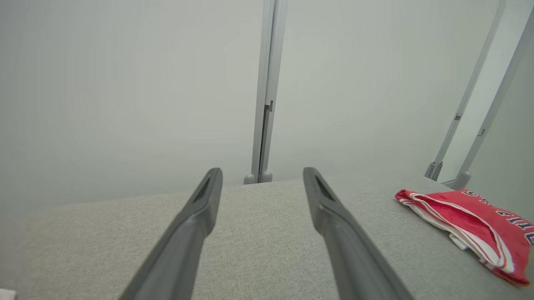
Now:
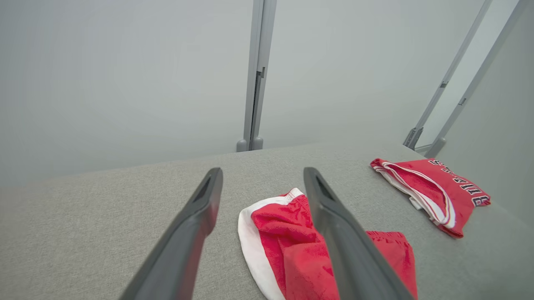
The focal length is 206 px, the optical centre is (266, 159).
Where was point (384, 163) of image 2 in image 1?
[412, 194]
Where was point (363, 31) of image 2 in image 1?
[369, 66]
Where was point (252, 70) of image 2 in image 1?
[260, 104]
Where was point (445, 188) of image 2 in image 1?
[490, 223]
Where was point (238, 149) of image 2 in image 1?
[245, 183]
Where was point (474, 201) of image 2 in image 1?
[528, 237]
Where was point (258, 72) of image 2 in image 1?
[266, 106]
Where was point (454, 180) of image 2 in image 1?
[498, 212]
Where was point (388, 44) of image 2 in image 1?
[396, 78]
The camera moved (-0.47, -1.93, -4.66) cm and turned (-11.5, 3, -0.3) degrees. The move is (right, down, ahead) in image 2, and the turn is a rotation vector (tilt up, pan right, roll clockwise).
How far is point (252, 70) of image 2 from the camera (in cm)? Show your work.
In image 1: (260, 104)
Lens distortion: small
With the camera's turn undone = (260, 104) rotated by (11.5, -3, 0.3) degrees = (249, 56)
Parallax in y = 56 - 70 = -14 px
Pixels from centre = 56 - 159 = -103 px
Depth = (focal length · move down - pixels from centre · move ahead) / parallax = (206 · (-1.93) - (-103) · (-4.66)) / (-14) = (-397.58 - 479.98) / (-14) = -877.56 / (-14) = 62.7 cm
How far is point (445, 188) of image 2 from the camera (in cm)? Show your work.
In image 1: (490, 223)
Lens distortion: too large to triangulate
Estimated depth ≈ 40.2 cm
